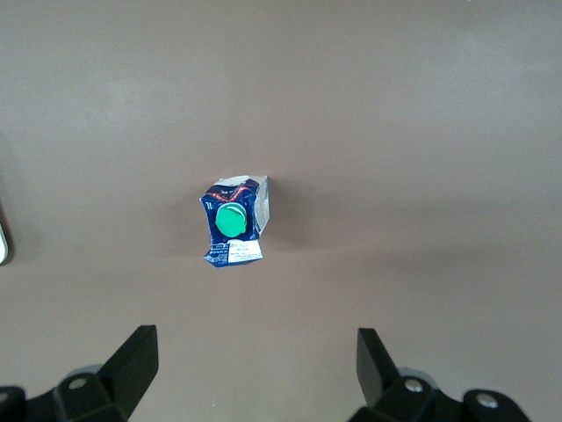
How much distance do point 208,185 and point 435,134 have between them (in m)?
0.361

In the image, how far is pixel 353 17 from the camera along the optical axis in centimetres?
48.2

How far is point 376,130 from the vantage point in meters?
0.517

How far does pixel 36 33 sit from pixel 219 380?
2.050 ft

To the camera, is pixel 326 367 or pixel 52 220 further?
pixel 326 367

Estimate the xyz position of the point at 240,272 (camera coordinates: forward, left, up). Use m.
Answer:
(0.568, 0.072, -0.101)

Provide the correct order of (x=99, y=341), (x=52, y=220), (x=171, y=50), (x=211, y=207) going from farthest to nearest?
(x=99, y=341)
(x=52, y=220)
(x=171, y=50)
(x=211, y=207)

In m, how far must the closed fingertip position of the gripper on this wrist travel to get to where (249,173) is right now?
0.389

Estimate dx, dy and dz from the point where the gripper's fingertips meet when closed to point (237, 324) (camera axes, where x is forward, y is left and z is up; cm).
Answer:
(42.6, 6.9, -13.6)

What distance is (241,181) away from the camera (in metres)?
0.443

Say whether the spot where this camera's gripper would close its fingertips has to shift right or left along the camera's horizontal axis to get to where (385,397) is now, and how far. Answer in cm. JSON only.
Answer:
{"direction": "right", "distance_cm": 4.2}

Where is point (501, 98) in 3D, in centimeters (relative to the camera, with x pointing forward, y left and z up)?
(50.6, -32.9, 17.2)

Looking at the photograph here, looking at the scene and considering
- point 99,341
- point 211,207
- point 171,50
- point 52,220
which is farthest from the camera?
point 99,341

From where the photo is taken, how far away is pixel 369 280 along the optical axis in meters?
0.572

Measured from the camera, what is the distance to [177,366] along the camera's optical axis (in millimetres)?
608

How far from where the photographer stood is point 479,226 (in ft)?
1.807

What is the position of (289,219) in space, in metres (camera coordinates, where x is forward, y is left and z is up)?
(0.548, -0.010, -0.011)

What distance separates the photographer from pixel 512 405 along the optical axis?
9.5 cm

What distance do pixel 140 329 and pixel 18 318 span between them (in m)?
0.613

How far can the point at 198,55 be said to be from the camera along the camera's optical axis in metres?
0.493

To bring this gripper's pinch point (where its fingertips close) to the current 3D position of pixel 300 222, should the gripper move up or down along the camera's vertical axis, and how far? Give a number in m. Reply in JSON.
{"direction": "up", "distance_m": 0.043}

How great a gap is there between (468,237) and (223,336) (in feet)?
1.467

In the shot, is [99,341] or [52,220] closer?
[52,220]

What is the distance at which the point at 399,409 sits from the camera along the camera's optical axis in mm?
94

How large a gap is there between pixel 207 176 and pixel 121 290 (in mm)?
250

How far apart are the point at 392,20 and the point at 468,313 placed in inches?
19.31

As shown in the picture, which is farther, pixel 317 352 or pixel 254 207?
pixel 317 352
